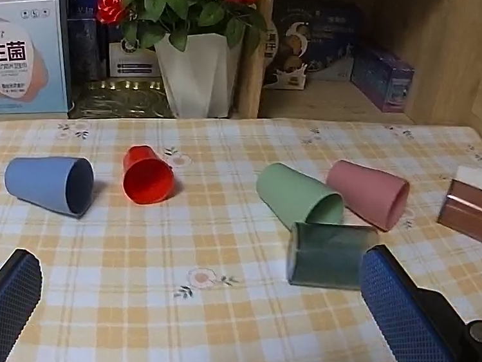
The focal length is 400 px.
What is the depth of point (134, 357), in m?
0.32
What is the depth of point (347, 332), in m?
0.35
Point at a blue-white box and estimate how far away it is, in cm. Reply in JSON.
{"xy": [2, 49], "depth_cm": 70.6}
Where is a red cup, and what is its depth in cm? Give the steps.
Location: (148, 180)
Endpoints: (123, 175), (173, 175)
Apparent span = 173 − 123 = 50 px
Actual span ≈ 6.6 cm
Depth = focal length × actual span ÷ apparent span = 400 × 6.6 ÷ 50 = 52.8 cm
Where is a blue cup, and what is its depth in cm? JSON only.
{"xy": [56, 183], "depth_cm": 44.7}
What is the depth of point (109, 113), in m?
0.79
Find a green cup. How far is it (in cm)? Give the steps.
Location: (295, 198)
Endpoints: (287, 227), (310, 177)
Apparent span = √((310 − 287)² + (227 − 177)²) = 55 px
Actual span ≈ 6.7 cm
Depth = focal length × actual span ÷ apparent span = 400 × 6.7 ÷ 55 = 48.7 cm
